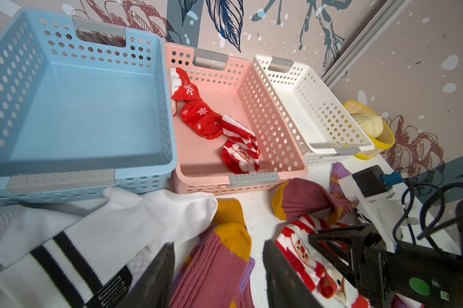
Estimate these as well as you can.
Side of the white black-striped sock at (82, 239) with respect to the end effector: left or right? left
How far past the fingertips, in the pointing direction, is the white black-striped sock at (82, 239)? 0.065 m
How far must I translate sideways so my jaws align with the maroon sock at (211, 271)? left by 0.006 m
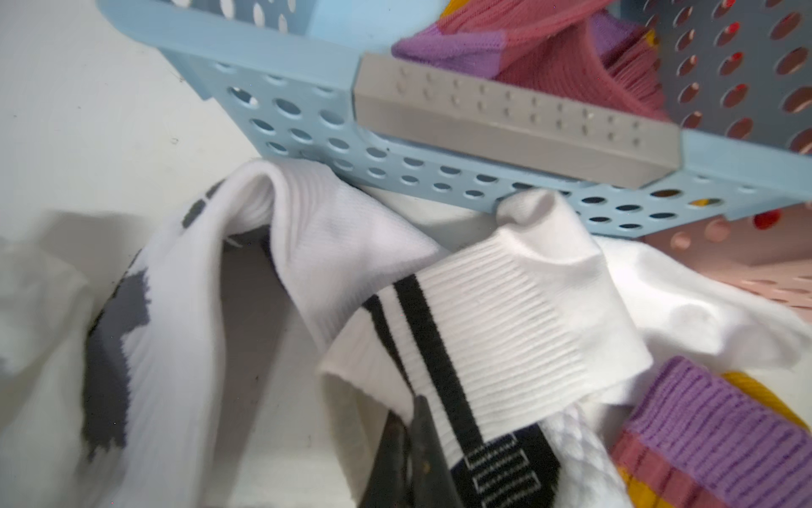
Side of the purple sock at (711, 432) with respect to the end effector: left or right? right
How far past the fingertips, in the pointing direction, is the striped white sock at (505, 316)? 0.029 m
How far must I translate sideways so my jaws align with the striped white sock at (505, 316)? right by 0.041 m
